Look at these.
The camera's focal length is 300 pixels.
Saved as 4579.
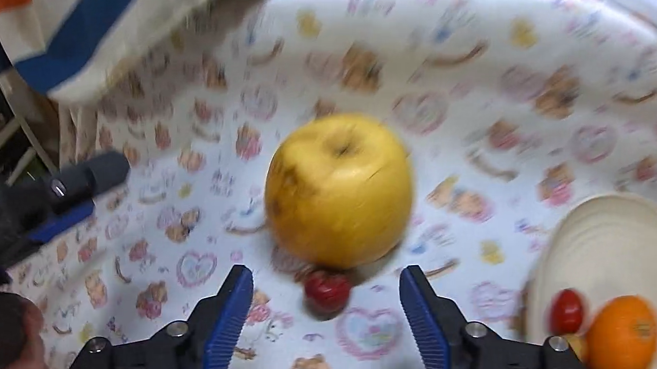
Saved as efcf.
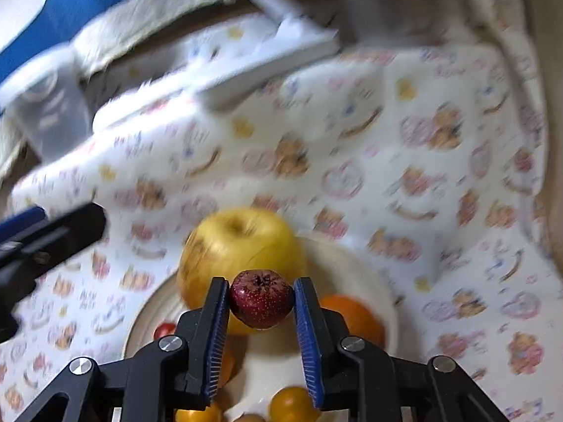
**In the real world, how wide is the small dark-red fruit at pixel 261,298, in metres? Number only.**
0.025

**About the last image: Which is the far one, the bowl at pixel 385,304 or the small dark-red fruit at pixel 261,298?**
bowl

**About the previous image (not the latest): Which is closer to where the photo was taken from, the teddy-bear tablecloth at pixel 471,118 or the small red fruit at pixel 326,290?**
small red fruit

